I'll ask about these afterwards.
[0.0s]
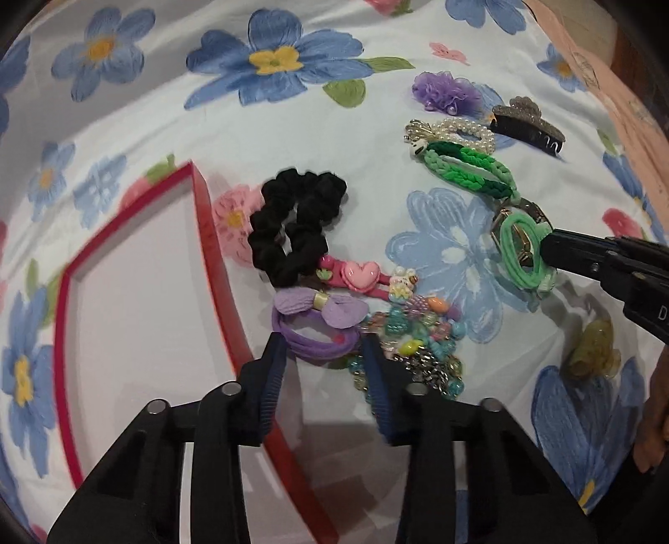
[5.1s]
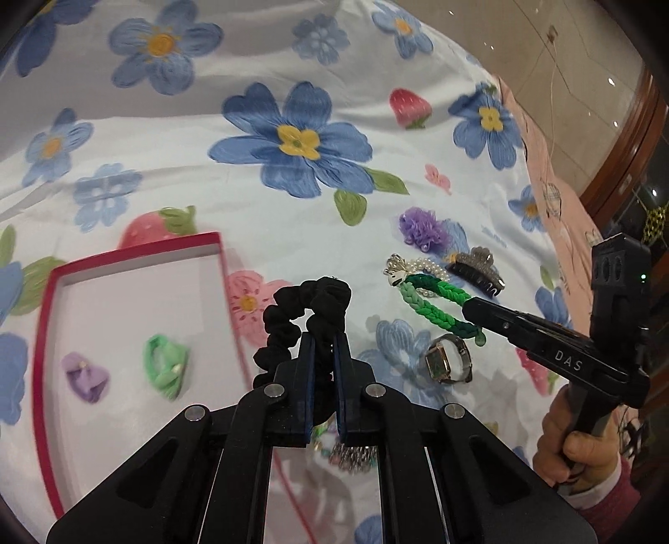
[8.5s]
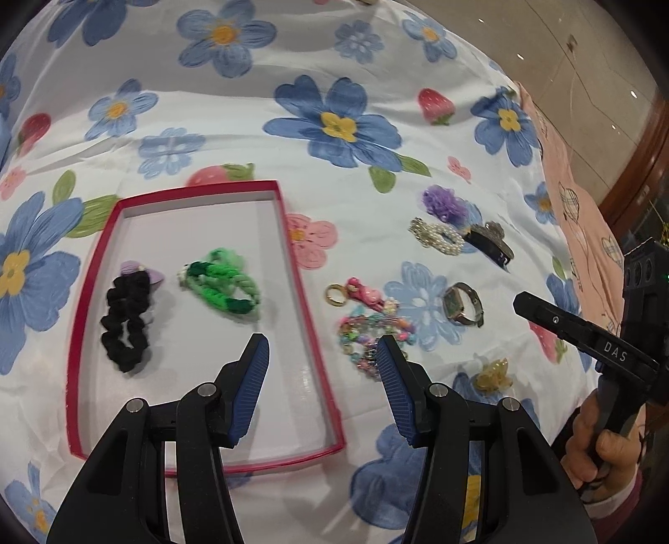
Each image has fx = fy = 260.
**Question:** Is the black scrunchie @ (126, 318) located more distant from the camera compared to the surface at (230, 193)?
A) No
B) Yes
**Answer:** A)

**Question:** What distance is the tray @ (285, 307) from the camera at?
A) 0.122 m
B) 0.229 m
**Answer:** B)

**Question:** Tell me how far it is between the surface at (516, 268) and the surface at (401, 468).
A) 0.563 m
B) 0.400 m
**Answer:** B)

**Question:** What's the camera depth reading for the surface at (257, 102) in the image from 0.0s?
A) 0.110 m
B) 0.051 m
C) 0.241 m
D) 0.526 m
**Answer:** C)

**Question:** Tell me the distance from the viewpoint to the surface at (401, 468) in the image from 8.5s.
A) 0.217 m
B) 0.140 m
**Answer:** B)

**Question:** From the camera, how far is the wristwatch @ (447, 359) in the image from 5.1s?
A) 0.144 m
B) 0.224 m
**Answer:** B)

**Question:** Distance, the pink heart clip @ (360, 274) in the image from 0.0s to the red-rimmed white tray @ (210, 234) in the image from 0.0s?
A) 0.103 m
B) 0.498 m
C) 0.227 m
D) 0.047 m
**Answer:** A)

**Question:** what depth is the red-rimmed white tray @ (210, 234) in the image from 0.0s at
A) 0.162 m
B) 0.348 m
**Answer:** A)

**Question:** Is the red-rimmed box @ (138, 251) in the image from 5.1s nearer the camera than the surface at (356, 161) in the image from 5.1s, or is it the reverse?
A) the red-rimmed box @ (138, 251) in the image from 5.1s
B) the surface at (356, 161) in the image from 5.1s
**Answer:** A)

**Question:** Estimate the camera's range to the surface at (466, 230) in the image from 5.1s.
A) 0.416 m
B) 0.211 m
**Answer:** A)

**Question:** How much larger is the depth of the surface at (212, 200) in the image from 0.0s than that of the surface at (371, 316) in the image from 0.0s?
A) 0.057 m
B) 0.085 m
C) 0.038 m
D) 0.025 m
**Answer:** A)

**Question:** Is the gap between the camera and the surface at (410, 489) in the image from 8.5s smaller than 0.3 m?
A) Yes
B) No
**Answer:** A)

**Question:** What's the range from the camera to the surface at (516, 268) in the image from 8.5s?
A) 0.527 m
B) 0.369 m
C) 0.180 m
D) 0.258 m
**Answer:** B)

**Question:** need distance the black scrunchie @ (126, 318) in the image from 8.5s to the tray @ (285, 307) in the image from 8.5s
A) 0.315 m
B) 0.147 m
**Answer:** B)

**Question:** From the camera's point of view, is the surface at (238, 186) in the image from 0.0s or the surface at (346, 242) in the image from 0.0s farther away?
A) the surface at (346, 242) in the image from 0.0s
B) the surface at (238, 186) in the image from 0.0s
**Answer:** B)

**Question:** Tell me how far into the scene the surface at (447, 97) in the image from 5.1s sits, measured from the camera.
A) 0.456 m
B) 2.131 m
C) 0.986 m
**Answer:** A)

